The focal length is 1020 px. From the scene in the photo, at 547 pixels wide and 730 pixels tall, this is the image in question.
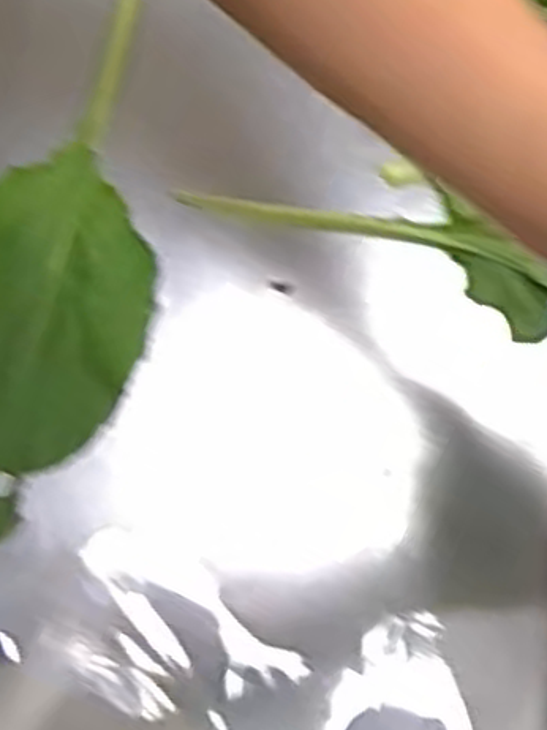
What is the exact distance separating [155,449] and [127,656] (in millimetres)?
114

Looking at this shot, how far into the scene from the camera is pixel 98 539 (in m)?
0.598

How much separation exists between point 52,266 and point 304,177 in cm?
15.9

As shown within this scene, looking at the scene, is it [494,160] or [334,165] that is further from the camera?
[334,165]

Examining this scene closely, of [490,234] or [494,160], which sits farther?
[490,234]

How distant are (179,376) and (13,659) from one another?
0.179 meters

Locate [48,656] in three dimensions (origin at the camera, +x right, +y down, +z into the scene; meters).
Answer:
(-0.125, 0.160, 0.588)

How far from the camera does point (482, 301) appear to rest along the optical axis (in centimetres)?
61.0

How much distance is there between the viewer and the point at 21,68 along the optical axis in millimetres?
621

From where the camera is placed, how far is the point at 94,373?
0.600 metres

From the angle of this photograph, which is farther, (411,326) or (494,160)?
(411,326)

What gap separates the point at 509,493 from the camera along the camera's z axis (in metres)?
0.631

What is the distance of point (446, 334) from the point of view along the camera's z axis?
0.621 meters

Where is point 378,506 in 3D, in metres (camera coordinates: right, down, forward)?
(0.061, 0.081, 0.600)

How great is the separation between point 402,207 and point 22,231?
22.5 centimetres

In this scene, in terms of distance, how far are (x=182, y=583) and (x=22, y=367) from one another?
15.5cm

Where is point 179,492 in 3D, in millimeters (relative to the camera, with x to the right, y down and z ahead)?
(-55, 73, 607)

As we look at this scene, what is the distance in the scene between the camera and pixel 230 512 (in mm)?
606

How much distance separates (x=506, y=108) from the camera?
28.3 centimetres

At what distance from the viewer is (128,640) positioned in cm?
59.0
